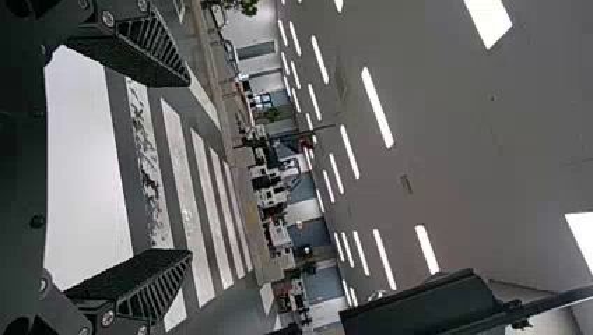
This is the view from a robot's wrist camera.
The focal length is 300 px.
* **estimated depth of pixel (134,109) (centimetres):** 260
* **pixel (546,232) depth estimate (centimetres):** 204
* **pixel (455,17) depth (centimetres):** 238
